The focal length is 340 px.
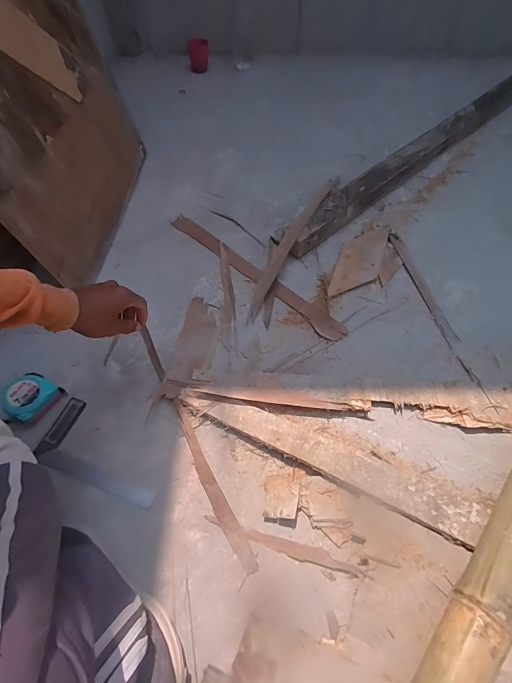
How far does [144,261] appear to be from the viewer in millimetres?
807

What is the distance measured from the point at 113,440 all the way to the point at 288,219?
649mm

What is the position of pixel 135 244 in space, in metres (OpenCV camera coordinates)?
(-0.294, -0.237, 0.835)

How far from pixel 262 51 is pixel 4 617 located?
1828 millimetres

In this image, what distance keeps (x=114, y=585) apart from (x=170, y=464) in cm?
18.2

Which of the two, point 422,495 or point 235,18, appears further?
point 235,18

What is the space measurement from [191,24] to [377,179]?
116.7 centimetres

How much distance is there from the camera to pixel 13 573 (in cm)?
26.1

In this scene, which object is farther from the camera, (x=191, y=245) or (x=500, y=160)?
(x=500, y=160)

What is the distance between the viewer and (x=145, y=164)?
101.2cm

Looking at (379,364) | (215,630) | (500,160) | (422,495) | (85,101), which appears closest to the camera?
(215,630)

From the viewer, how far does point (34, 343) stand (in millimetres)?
688

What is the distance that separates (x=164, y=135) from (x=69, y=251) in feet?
2.08

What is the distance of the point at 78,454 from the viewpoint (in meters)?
0.57

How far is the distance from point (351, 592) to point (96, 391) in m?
0.53

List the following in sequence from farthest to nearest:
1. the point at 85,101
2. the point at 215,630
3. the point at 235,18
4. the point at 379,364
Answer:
the point at 235,18 > the point at 85,101 > the point at 379,364 > the point at 215,630

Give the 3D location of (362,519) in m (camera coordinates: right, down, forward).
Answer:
(0.161, 0.269, 0.515)

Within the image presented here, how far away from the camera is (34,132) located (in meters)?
0.62

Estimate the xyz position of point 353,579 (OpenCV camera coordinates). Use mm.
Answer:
(138, 337, 483)

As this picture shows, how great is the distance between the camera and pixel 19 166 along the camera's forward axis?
0.59 m

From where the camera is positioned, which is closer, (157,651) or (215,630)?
(157,651)

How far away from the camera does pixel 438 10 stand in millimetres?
1300

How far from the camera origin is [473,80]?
1.40 metres
